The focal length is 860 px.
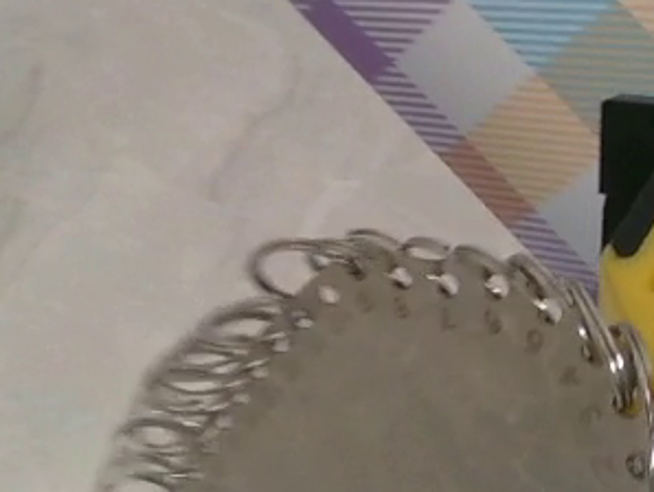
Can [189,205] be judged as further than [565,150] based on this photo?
No

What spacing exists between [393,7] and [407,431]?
2.027 ft

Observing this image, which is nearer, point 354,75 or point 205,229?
point 205,229

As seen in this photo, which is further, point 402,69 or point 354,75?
point 402,69

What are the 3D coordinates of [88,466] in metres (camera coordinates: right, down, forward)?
(-0.107, 0.099, 0.398)

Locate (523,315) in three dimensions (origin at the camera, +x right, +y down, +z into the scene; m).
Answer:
(0.030, 0.010, 0.131)

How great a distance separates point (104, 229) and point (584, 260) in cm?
44.6

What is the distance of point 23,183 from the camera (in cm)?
45.0

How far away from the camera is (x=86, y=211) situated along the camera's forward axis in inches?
18.29

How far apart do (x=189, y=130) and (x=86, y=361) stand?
17.6 centimetres

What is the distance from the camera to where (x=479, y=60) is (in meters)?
0.702

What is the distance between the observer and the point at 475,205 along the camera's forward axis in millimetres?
676

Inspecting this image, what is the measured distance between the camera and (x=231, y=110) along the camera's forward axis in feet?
1.873

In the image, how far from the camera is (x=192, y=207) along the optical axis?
509mm

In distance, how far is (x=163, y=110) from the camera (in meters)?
0.534

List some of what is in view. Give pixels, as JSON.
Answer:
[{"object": "flat grey plate", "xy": [389, 409]}]

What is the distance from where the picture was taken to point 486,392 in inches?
5.41

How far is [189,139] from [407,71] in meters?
0.270
